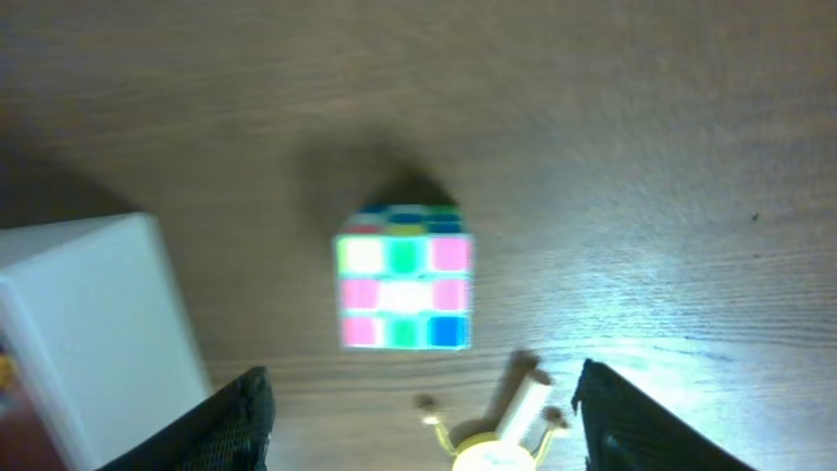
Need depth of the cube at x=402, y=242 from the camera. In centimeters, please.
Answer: Depth: 18 centimetres.
